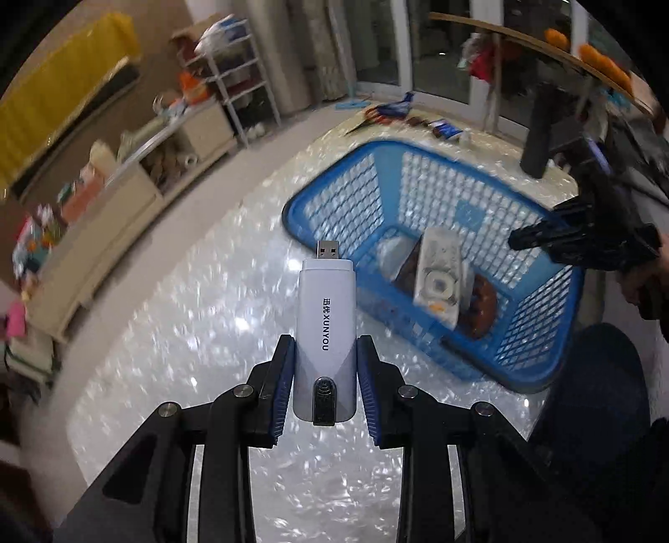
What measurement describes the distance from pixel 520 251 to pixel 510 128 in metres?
1.684

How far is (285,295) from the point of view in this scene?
348mm

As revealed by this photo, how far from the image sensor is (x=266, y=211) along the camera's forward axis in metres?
0.441

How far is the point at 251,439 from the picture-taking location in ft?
0.209

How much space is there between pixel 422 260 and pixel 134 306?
129.8 cm

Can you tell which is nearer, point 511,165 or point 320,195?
point 320,195

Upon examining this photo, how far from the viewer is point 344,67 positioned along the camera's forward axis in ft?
4.938

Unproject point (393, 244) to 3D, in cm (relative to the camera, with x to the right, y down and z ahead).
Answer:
(8.3, -4.3, 32.6)

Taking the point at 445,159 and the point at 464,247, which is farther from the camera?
the point at 464,247

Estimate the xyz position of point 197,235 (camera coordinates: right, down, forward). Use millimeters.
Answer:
(-652, -212, 1151)

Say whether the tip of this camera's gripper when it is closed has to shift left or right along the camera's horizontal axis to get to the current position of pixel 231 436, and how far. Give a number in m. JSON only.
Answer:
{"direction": "left", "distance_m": 0.026}

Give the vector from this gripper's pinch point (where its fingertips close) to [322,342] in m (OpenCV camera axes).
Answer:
(-0.003, -0.006, -0.019)

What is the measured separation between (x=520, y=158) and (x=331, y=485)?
70.7 centimetres

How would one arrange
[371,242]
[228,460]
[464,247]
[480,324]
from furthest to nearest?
[371,242] > [464,247] > [480,324] > [228,460]

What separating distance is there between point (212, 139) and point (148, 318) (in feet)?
4.580

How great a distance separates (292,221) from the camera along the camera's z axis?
8.84 inches

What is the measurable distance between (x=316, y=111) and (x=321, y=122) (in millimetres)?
228

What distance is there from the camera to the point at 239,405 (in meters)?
0.070

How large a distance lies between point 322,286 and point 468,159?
0.500 m

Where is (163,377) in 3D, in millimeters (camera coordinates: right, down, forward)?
(-252, 152, 311)

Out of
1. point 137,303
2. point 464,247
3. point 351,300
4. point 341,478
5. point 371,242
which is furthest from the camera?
point 137,303

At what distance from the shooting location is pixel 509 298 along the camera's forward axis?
0.910ft

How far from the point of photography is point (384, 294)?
0.591ft

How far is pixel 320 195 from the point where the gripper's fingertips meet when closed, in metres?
0.168

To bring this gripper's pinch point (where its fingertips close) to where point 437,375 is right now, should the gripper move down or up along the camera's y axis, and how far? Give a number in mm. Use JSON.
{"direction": "down", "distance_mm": 76}

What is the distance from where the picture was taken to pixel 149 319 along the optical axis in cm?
37.0

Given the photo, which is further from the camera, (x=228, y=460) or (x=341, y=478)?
(x=341, y=478)
